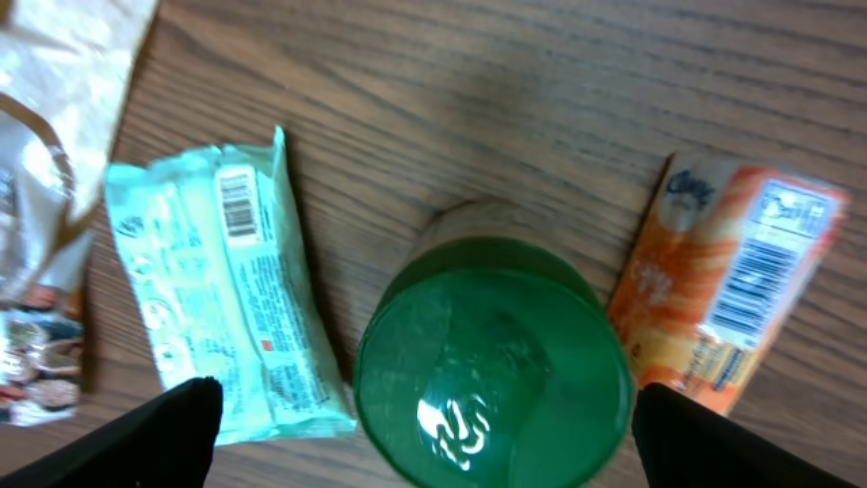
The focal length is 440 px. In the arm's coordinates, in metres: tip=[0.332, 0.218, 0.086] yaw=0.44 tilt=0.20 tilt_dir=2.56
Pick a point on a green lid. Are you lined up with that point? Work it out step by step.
Green lid: at (495, 384)
Going straight down, the gripper lands at: (432, 385)
Gap right in the image ~ 0.015 m
Gap up in the image ~ 0.002 m
Image right, in the arm's axes = (cos(yaw), sin(yaw)) = (cos(0.44), sin(0.44)) = (0.905, 0.426)
Image up, in the arm's axes = (-sin(yaw), cos(yaw)) = (-0.426, 0.905)
Move = gap right * image right + gap up * image up = 0.015 * (0.905, 0.426) + 0.002 * (-0.426, 0.905) = (0.013, 0.008) m
New position = tip + move = (0.332, 0.218) + (0.013, 0.008) = (0.345, 0.226) m
Length of the move = sqrt(0.013**2 + 0.008**2) = 0.015 m
Lined up (within 0.02 m)? 0.015 < 0.02, so yes
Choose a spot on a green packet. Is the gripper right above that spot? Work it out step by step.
Green packet: at (203, 214)
Going straight down, the gripper lands at: (432, 385)
Gap right in the image ~ -0.098 m
Gap up in the image ~ 0.024 m
Image right, in the arm's axes = (cos(yaw), sin(yaw)) = (cos(0.44), sin(0.44)) = (0.905, 0.426)
Image up, in the arm's axes = (-sin(yaw), cos(yaw)) = (-0.426, 0.905)
Move = gap right * image right + gap up * image up = -0.098 * (0.905, 0.426) + 0.024 * (-0.426, 0.905) = (-0.099, -0.020) m
New position = tip + move = (0.332, 0.218) + (-0.099, -0.020) = (0.233, 0.198) m
Length of the move = sqrt((-0.099)**2 + (-0.020)**2) = 0.101 m
Lined up (within 0.02 m)? 0.101 >= 0.02, so no
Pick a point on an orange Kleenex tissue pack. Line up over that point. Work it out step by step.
Orange Kleenex tissue pack: at (741, 222)
Going straight down, the gripper lands at: (432, 385)
Gap right in the image ~ 0.080 m
Gap up in the image ~ 0.033 m
Image right, in the arm's axes = (cos(yaw), sin(yaw)) = (cos(0.44), sin(0.44)) = (0.905, 0.426)
Image up, in the arm's axes = (-sin(yaw), cos(yaw)) = (-0.426, 0.905)
Move = gap right * image right + gap up * image up = 0.080 * (0.905, 0.426) + 0.033 * (-0.426, 0.905) = (0.058, 0.064) m
New position = tip + move = (0.332, 0.218) + (0.058, 0.064) = (0.390, 0.282) m
Length of the move = sqrt(0.058**2 + 0.064**2) = 0.086 m
Lined up already (within 0.02 m)? 0.086 >= 0.02, so no
